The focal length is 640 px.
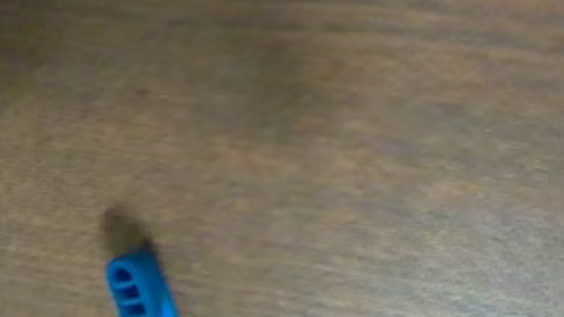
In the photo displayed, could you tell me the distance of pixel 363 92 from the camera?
0.152 meters

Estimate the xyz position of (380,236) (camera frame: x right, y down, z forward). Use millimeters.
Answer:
(23, 19, 154)

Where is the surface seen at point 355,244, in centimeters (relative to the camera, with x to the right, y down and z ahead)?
(1.7, 2.1, 15.5)

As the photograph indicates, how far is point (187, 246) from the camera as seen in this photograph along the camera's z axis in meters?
0.156

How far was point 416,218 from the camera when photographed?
0.505 ft

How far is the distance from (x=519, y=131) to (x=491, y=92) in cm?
1.1

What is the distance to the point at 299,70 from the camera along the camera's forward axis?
0.499 ft

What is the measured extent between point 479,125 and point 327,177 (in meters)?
0.037

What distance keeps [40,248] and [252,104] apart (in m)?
0.065

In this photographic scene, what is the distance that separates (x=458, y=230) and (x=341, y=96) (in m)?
0.042

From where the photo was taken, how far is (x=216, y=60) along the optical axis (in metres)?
0.152

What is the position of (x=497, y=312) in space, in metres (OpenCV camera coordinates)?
(0.051, 0.037, 0.155)

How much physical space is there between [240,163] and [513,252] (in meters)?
0.067

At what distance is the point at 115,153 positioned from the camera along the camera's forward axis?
0.507 ft

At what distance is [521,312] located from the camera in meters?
0.155

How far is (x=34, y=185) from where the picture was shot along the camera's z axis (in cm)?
15.6

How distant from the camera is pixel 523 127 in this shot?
0.152m

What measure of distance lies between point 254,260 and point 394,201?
0.036 m
